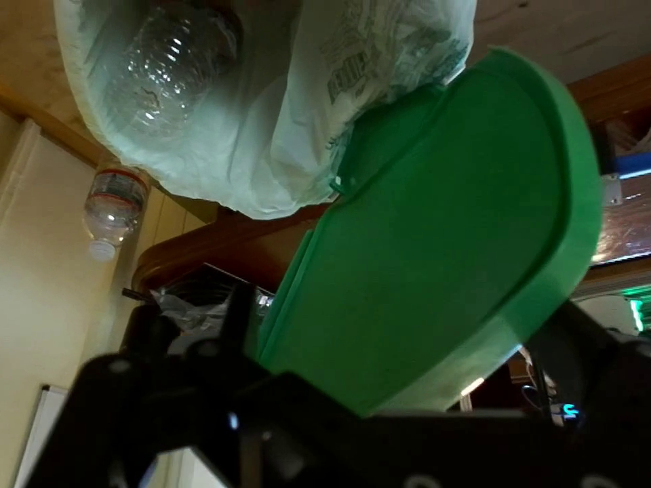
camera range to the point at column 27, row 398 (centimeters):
171
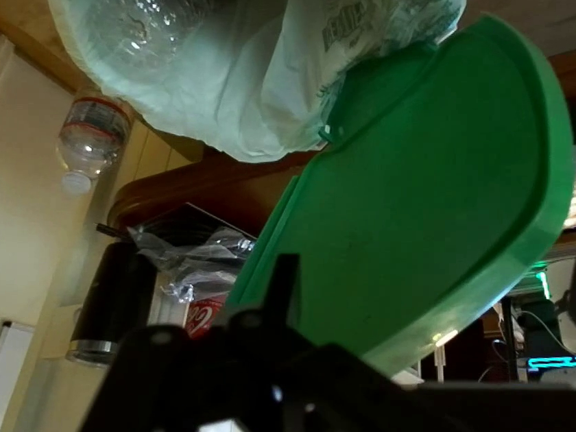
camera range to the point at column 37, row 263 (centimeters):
198
